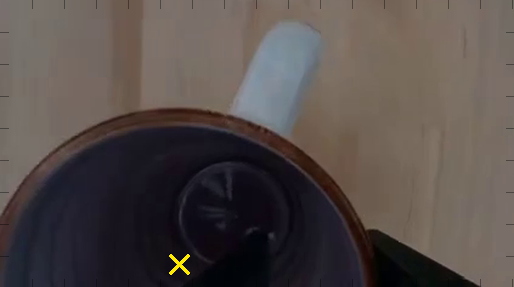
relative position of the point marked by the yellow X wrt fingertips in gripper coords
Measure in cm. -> left by 4.5, down by 1.5 and forward by 1.7
